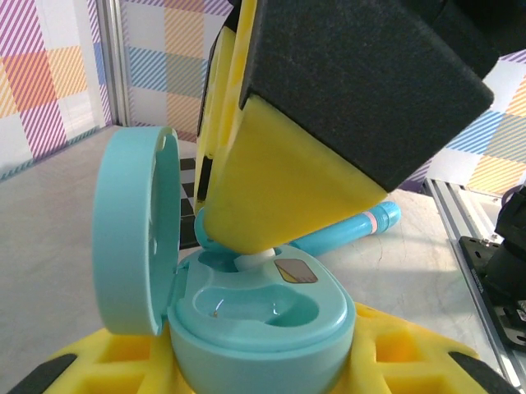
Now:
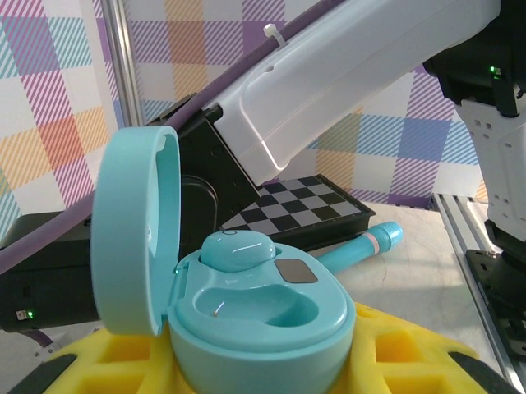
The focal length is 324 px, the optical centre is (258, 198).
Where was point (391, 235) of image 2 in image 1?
[390, 214]
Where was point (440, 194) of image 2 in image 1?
[432, 180]
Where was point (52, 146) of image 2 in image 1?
[19, 83]
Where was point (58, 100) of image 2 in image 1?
[29, 30]
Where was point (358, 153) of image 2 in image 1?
hidden
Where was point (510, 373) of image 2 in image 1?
[504, 360]
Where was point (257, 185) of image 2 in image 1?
moved
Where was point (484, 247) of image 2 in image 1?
[476, 235]
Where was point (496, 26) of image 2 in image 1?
out of view
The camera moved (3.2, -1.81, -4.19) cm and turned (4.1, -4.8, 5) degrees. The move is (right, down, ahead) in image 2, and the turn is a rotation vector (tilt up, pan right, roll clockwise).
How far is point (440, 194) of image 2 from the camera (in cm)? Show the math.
In image 1: (432, 180)
Lens distortion: small
Without the rotation = (432, 180) rotated by (-4.1, 4.8, -5) degrees = (467, 186)
Disparity in x = 467 - 440 = 27 px
Pixels from centre = 467 - 258 = 209 px
Depth = (focal length * move right - pixels from centre * move ahead) / disparity = (324 * 3.2 - 209 * (-4.19)) / 27 = (1036.8 - (-875.71)) / 27 = 1912.51 / 27 = 70.8 cm
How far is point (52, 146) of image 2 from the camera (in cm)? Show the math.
In image 1: (19, 83)
Lens distortion: small
Without the rotation = (19, 83) rotated by (-4.1, 4.8, -5) degrees = (55, 132)
Disparity in y = 132 - 146 = -14 px
Pixels from centre = 132 - 198 = -66 px
Depth = (focal length * move down - pixels from centre * move ahead) / disparity = (324 * (-1.81) - (-66) * (-4.19)) / (-14) = (-586.44 - 276.54) / (-14) = -862.98 / (-14) = 61.6 cm
